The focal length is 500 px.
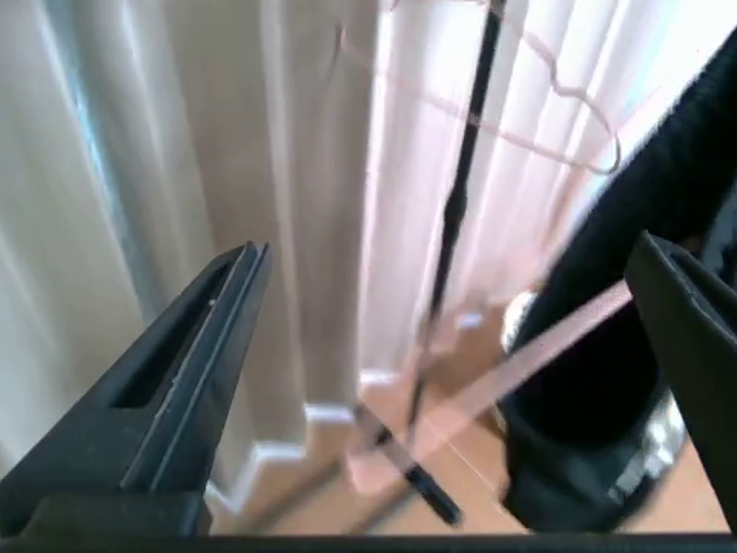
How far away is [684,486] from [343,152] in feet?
4.153

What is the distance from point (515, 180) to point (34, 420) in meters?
1.135

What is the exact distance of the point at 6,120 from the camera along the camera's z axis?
542 millimetres

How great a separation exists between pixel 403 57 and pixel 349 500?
101.2 cm

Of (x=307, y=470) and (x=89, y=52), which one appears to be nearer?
(x=89, y=52)

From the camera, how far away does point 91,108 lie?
578mm

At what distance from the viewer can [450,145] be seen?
1.017 m

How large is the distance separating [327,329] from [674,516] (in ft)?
3.331

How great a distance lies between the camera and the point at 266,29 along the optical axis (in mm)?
664

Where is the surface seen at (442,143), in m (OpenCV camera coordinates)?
(0.152, -0.270, 1.008)

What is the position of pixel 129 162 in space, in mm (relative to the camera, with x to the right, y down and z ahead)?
(-288, -140, 634)

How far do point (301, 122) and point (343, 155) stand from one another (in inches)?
3.58

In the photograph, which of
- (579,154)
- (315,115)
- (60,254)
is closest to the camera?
(60,254)

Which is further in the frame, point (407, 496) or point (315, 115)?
point (407, 496)

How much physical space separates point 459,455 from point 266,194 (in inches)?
36.19

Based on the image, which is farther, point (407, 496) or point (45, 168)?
point (407, 496)

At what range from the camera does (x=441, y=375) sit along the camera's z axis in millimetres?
1540

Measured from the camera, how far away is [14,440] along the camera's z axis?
748 millimetres

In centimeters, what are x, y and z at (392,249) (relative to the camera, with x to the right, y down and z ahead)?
(5.8, -6.4, 117.4)

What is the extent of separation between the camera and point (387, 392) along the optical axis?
1.486 meters

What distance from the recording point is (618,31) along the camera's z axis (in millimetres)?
1241

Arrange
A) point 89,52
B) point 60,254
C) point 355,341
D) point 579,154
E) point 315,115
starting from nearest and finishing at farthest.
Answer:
point 89,52
point 60,254
point 315,115
point 355,341
point 579,154

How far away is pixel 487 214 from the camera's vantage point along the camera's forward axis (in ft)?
4.317
